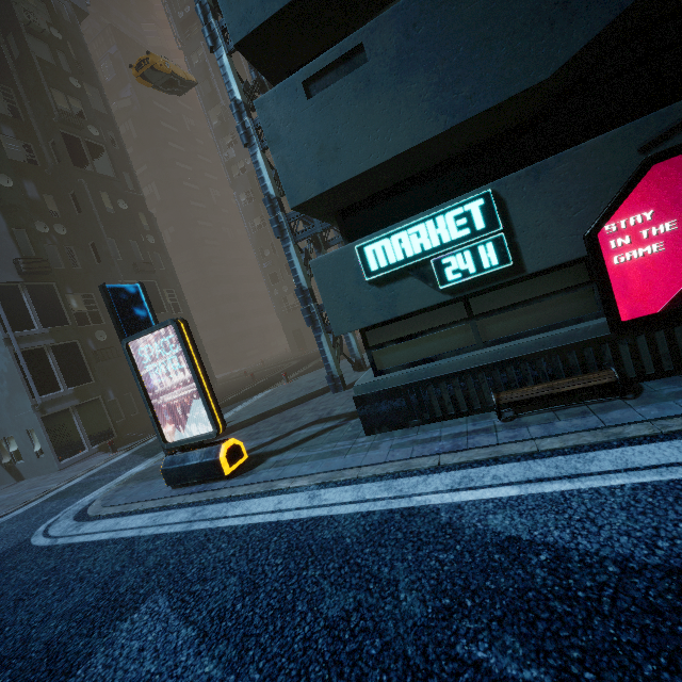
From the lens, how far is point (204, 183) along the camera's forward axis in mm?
55875

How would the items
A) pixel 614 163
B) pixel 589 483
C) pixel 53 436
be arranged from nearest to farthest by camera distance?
1. pixel 589 483
2. pixel 614 163
3. pixel 53 436

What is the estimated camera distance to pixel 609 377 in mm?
4684

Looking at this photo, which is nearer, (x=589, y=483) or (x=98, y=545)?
(x=589, y=483)

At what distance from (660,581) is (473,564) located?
1237 millimetres

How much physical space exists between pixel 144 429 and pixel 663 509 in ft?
68.3

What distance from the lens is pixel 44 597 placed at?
488 centimetres

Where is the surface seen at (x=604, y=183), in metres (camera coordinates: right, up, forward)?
(3.65, 2.18, 4.72)

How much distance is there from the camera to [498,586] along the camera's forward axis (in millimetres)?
2672

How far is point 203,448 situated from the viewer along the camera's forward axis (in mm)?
7340

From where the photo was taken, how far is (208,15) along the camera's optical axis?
10273 mm

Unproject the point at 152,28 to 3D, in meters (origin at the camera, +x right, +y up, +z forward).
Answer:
(-34.97, 58.16, 63.41)

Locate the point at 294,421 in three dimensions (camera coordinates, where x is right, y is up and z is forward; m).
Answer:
(-1.29, -2.24, 9.48)

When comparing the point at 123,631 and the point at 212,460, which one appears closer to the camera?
the point at 123,631

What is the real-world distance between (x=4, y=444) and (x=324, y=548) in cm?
1984

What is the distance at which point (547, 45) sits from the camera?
15.3 ft

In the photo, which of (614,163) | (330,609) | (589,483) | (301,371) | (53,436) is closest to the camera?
(330,609)

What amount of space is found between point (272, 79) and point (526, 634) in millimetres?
9327

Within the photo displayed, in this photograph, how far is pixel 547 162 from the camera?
4891 mm

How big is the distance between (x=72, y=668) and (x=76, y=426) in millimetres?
15948

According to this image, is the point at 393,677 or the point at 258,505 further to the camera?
the point at 258,505

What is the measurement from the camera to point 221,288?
171 ft

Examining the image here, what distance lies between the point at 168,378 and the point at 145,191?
49.8 metres
